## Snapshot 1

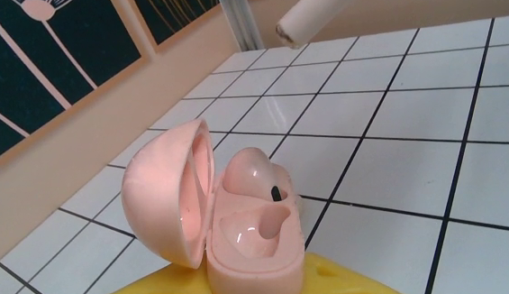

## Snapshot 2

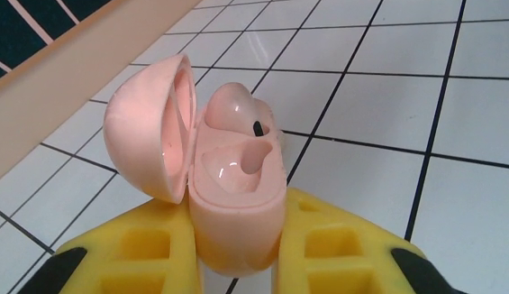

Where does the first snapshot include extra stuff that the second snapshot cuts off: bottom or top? Top.
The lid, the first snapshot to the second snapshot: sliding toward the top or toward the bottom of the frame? Toward the top.
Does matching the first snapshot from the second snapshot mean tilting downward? No.
